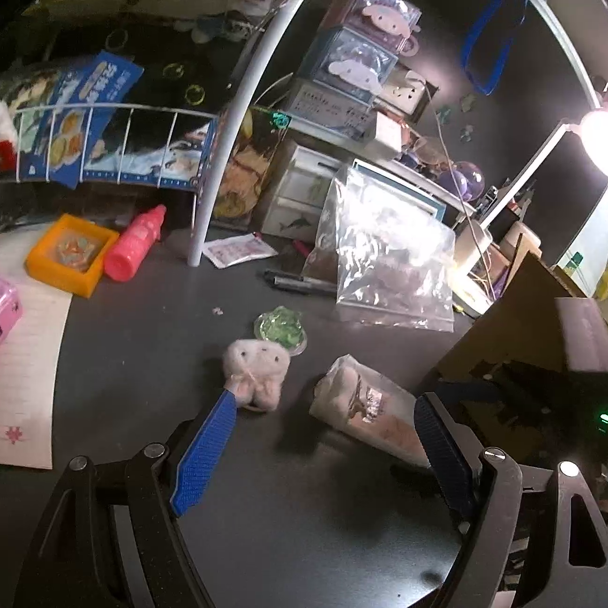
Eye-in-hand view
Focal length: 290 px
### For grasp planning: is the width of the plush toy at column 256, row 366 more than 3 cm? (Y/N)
Y

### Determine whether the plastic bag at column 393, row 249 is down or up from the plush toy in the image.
Up

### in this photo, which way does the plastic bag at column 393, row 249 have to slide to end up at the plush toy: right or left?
Left

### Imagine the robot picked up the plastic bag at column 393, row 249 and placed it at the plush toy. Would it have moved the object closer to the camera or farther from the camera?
Closer

